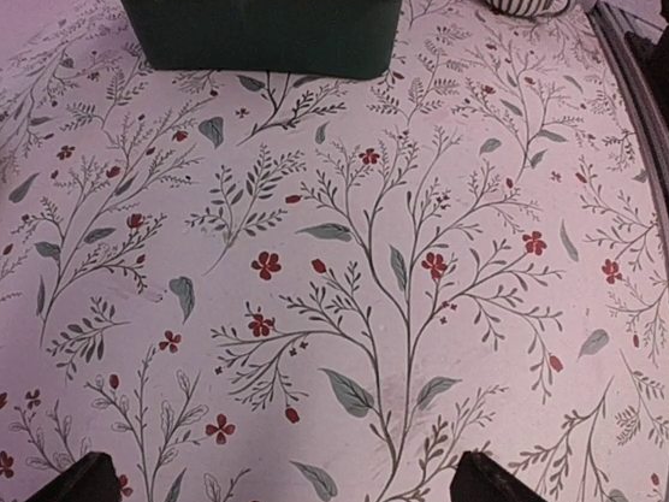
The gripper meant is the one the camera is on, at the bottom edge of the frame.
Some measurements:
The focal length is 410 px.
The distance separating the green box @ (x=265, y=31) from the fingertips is 11.6 inches.
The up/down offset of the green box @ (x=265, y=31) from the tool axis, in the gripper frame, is 5.3 inches up.
